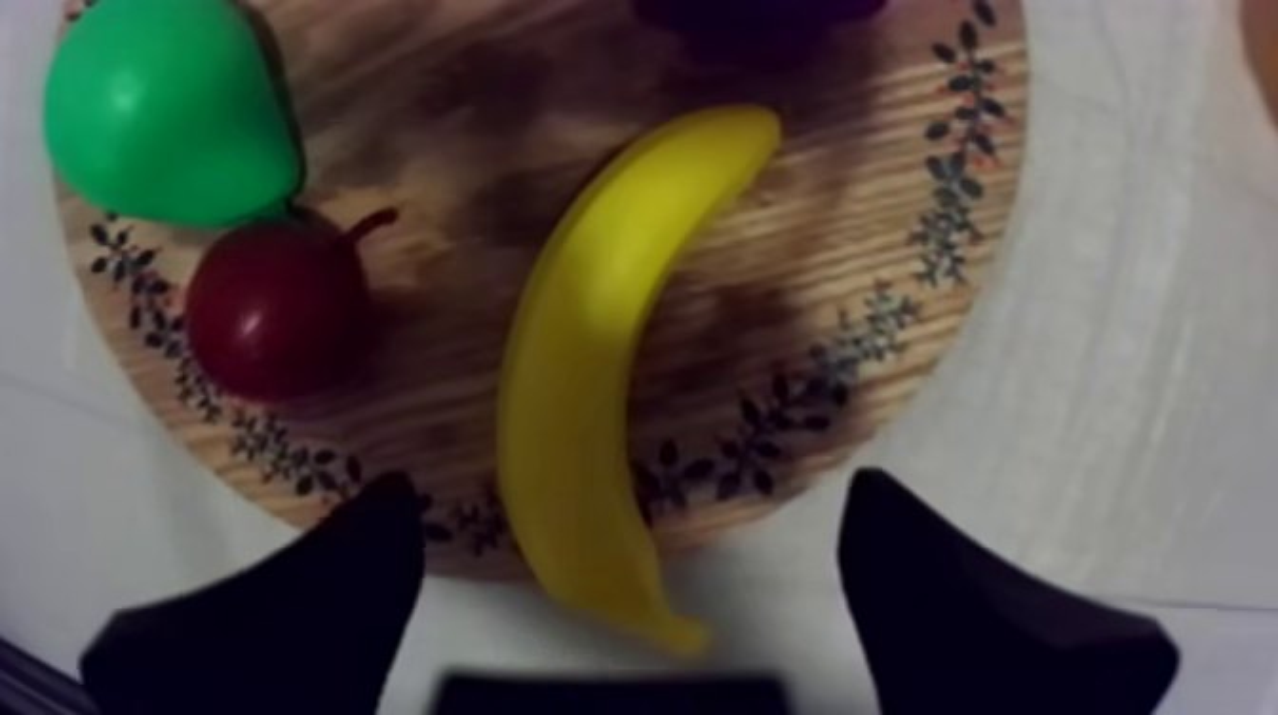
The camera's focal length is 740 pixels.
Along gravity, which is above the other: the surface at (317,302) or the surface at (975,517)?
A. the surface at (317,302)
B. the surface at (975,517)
A.
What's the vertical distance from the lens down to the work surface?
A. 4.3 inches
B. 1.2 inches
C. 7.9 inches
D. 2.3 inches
C.
